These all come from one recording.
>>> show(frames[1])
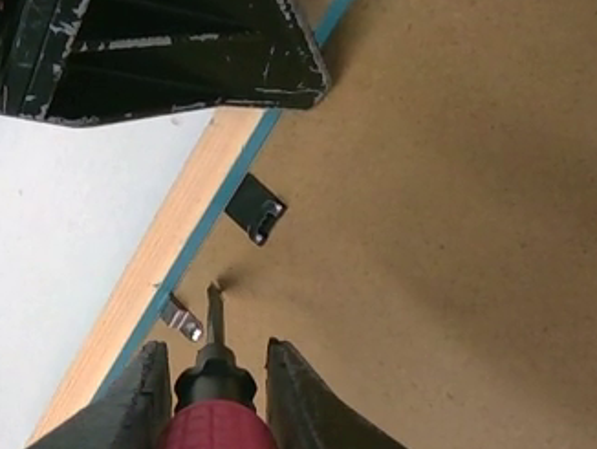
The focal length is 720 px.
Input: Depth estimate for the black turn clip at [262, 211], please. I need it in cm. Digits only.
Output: 21.1
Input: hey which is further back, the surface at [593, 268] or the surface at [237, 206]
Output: surface at [237, 206]
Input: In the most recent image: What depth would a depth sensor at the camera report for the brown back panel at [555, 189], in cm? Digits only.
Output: 17.2
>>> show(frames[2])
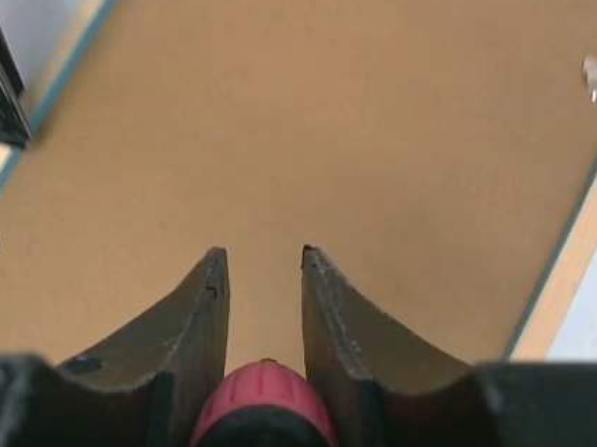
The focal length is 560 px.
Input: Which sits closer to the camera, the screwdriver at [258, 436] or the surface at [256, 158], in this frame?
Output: screwdriver at [258, 436]
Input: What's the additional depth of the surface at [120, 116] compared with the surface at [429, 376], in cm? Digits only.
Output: 26.9
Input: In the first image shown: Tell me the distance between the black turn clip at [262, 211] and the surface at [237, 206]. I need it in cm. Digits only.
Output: 1.0
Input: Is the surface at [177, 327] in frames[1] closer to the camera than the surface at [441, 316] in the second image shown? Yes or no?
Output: Yes.
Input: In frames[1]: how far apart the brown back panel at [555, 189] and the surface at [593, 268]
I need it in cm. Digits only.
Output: 2.0
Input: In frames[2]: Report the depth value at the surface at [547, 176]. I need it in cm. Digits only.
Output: 30.9
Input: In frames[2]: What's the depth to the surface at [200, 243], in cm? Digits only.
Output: 32.0
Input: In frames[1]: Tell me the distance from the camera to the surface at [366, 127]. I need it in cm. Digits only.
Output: 19.3
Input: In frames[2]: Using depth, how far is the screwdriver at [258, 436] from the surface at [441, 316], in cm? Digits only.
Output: 23.8
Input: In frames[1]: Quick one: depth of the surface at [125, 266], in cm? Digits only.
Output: 23.1
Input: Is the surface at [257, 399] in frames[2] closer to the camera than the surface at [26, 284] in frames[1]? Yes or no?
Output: Yes.
